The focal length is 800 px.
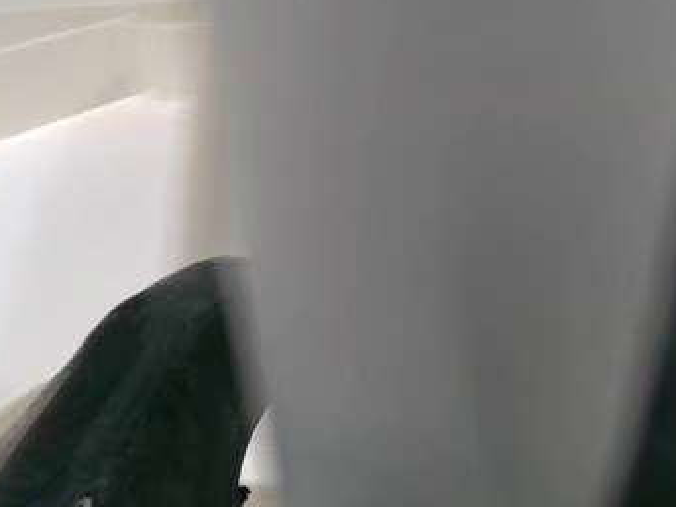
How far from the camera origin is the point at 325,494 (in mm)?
77

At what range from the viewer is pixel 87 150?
12.10 inches

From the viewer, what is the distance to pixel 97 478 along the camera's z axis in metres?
0.065

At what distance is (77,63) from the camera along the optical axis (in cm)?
33.1

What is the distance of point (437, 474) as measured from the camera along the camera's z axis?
7.0 cm

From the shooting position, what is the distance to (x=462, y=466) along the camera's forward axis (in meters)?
0.070

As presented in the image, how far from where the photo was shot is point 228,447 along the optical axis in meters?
0.073
